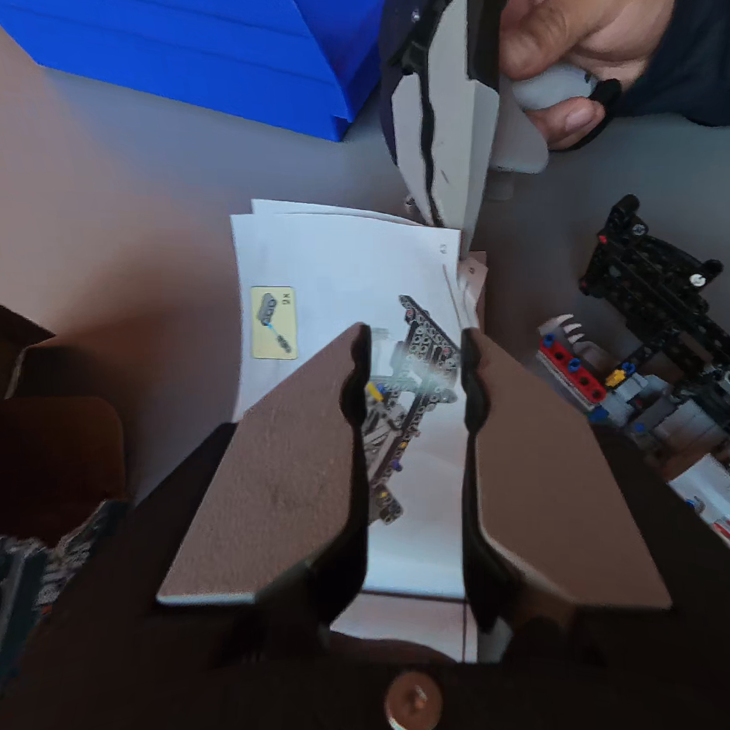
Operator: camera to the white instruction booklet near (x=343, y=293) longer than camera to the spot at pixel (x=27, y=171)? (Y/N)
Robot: N.
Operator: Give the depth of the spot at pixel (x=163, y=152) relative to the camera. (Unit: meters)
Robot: 0.356 meters.
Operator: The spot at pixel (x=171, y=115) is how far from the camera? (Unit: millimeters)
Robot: 369 millimeters.
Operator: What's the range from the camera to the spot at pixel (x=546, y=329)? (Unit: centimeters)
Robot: 22.1 centimeters.
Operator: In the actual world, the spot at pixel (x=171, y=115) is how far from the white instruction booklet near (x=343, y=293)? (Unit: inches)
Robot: 9.5 inches.
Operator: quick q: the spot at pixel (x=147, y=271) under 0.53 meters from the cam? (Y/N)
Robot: Y.
